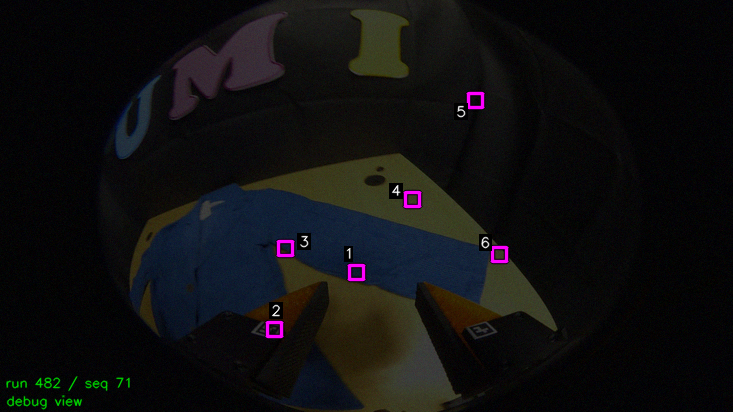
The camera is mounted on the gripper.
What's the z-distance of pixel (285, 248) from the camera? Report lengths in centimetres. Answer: 28.6 centimetres
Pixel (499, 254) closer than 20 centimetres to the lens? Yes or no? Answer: No
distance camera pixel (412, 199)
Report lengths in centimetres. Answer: 37.8 centimetres
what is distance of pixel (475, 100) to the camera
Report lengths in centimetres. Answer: 46.2 centimetres
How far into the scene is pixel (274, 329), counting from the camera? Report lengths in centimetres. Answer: 6.2 centimetres
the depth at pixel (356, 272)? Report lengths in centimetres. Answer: 25.1 centimetres
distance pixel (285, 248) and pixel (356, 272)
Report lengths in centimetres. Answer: 13.3 centimetres
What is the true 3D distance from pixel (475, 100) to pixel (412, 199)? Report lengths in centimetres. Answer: 53.4 centimetres
